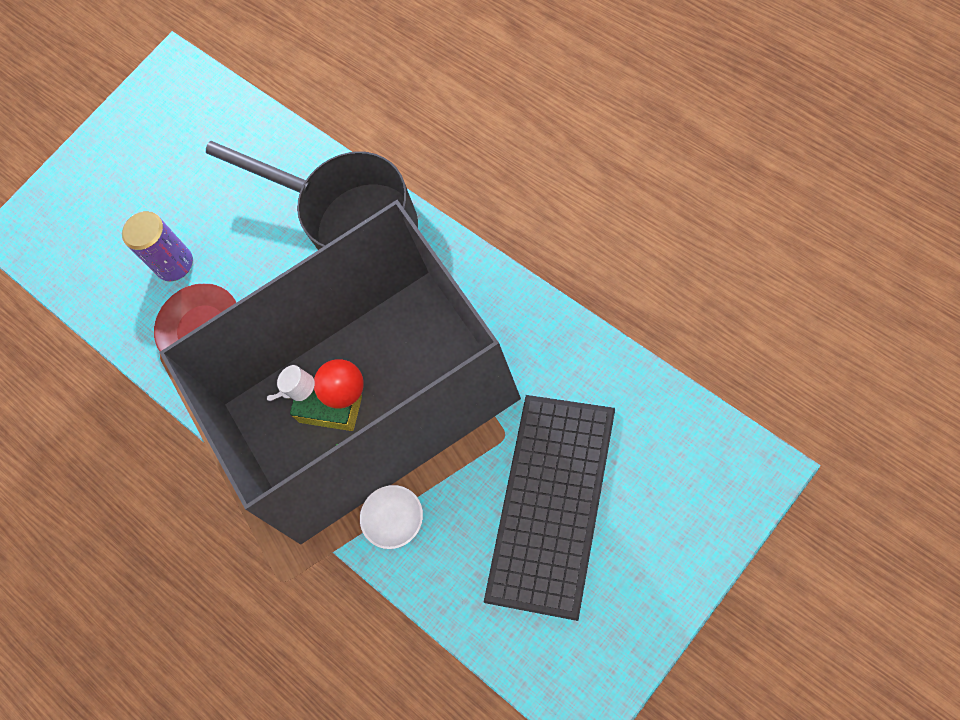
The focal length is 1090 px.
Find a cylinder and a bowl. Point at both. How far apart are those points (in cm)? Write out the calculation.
Cylinder: at (295, 383), depth ≈ 151.2 cm
Bowl: at (391, 517), depth ≈ 154.8 cm
Difference across the image ≈ 23.1 cm
Depth difference = 154.8 - 151.2 = 3.6 cm
Distance = sqrt(difference across the image^2 + depth difference^2) = sqrt(23.1^2 + 3.6^2) = 23.4 cm
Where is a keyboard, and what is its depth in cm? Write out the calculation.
Position in the image: (550, 507)
Opposite edges: (530, 611), (567, 401)
Apparent size = sqrt((567 - 530)^2 + (611 - 401)^2) = 213 px
Actual size ≈ 29.8 cm
Distance = focal length * actual size / apparent size = 1090 * 29.8 / 213 = 152.5 cm
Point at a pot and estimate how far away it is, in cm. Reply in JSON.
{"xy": [333, 190], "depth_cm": 173.5}
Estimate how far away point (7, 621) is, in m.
2.350
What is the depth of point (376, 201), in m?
1.740
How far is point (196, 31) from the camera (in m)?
2.853
